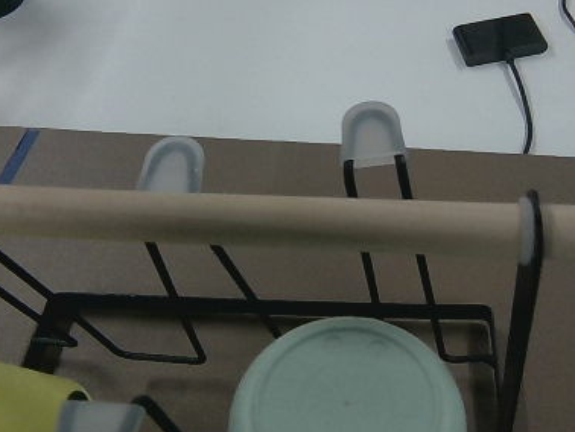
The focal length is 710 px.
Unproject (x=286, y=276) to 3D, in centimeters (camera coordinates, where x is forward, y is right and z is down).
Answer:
(38.3, 0.0, 3.2)

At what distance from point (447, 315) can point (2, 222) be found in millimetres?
217

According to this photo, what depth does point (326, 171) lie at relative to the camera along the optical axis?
16.59 inches

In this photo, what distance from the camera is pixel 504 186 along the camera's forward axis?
394 millimetres

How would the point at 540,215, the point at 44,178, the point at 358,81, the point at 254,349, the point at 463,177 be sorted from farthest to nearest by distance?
the point at 358,81
the point at 44,178
the point at 463,177
the point at 254,349
the point at 540,215

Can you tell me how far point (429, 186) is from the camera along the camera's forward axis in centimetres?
40.2

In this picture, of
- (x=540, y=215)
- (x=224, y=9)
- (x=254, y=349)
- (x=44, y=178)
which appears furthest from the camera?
(x=224, y=9)

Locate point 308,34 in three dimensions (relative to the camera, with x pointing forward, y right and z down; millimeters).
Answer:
(660, 19, -172)

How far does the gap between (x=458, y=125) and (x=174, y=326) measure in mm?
302

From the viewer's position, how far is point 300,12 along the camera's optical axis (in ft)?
2.232

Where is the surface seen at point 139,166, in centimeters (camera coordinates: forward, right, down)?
(44.8, -9.2, -3.1)

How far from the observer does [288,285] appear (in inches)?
14.91

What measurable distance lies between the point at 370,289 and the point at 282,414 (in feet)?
0.632

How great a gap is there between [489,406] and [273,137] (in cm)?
32.2

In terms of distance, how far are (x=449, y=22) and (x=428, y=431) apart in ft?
1.775

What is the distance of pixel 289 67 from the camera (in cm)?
63.3

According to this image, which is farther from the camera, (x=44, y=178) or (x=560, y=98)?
(x=560, y=98)

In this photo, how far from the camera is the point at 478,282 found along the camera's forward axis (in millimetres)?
362

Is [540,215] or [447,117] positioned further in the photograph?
[447,117]

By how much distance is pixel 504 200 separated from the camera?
38.8 centimetres

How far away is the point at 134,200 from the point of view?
19.7cm

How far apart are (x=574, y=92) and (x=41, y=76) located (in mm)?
482

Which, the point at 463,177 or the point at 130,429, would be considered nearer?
the point at 130,429
